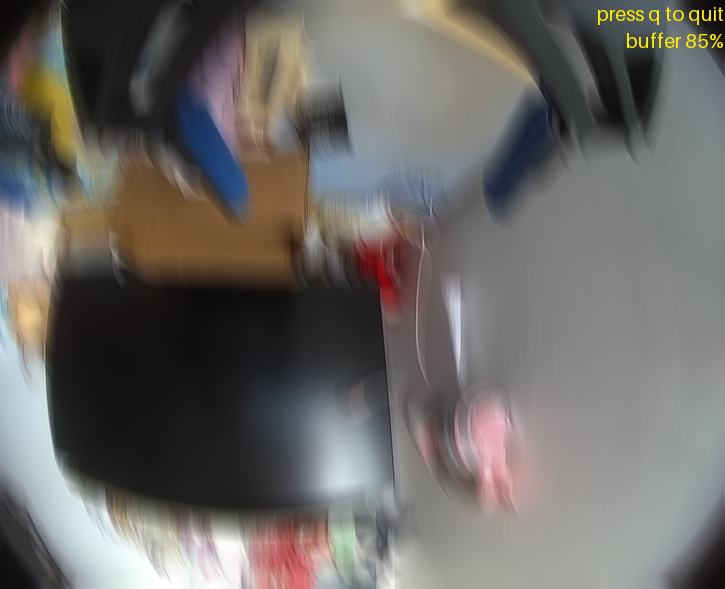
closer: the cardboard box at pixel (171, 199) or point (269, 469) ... The cardboard box at pixel (171, 199)
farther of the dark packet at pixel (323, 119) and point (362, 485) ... Point (362, 485)
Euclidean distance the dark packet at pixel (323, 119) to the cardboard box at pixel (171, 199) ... 16 centimetres
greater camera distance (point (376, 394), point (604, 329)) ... Point (376, 394)
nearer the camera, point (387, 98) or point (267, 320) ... Point (387, 98)
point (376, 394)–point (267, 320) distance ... 19 centimetres
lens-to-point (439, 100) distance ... 21 centimetres
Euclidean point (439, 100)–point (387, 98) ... 5 centimetres
